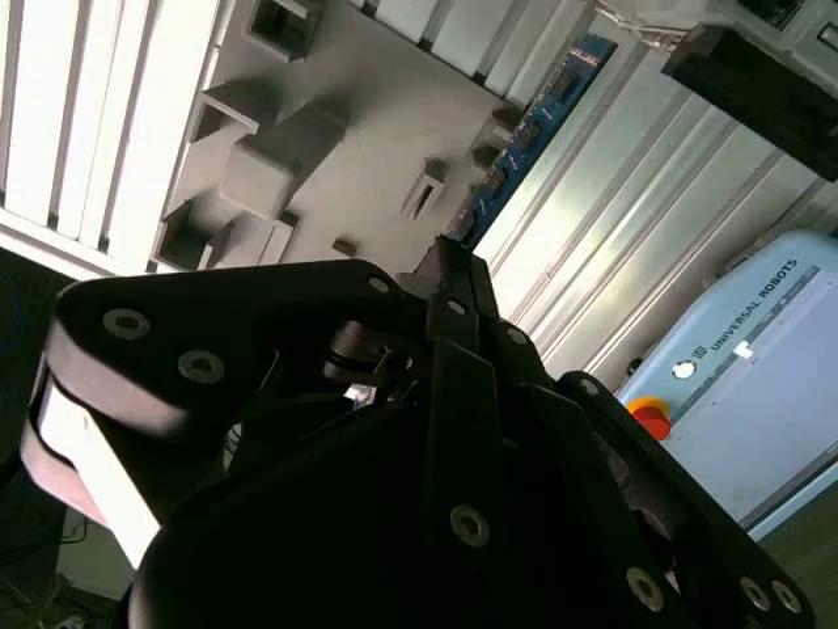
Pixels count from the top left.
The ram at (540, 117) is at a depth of 6.2in.
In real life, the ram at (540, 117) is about 2.8in long.
